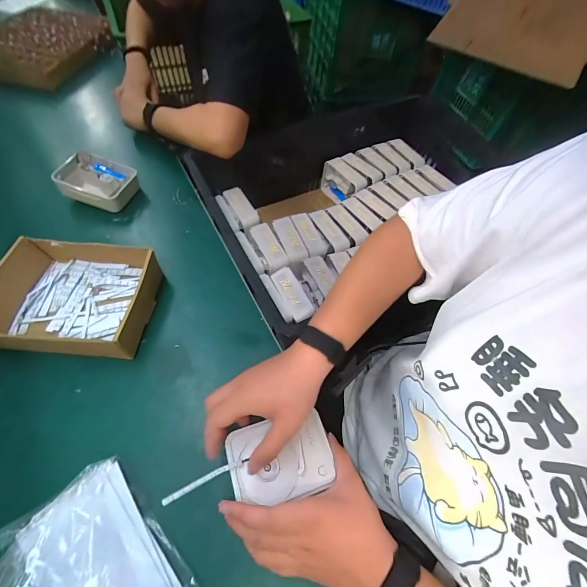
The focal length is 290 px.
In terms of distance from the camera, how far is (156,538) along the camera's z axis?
34.3cm

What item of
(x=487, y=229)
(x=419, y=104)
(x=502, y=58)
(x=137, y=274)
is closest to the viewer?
(x=487, y=229)

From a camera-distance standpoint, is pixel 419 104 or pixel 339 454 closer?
pixel 339 454

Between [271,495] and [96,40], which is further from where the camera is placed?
[96,40]

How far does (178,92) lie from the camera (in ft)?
3.499

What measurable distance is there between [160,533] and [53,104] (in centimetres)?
113.2

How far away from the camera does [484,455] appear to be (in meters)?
0.251

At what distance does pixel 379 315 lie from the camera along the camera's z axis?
15.54 inches

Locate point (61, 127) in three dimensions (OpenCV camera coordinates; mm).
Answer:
(-713, -509, 903)

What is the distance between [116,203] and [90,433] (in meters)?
0.427

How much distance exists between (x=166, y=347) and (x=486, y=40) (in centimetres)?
113.0

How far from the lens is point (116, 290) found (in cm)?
50.9

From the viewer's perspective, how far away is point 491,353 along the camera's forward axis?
0.802 ft

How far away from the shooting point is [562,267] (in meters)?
0.210

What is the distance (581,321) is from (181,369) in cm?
47.3

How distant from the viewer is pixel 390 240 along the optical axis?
39.9 centimetres

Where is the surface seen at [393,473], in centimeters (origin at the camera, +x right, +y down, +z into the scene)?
(12.0, 21.7, 35.4)

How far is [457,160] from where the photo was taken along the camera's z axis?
1.239 m

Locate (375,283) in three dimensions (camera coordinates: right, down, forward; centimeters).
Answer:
(11.2, -1.4, 40.2)

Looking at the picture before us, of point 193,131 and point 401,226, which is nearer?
point 401,226

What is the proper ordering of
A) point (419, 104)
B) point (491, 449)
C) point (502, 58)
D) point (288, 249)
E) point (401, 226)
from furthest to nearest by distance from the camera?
point (419, 104) > point (502, 58) > point (288, 249) > point (401, 226) > point (491, 449)

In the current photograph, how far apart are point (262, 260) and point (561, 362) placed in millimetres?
524

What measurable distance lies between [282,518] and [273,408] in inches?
4.30
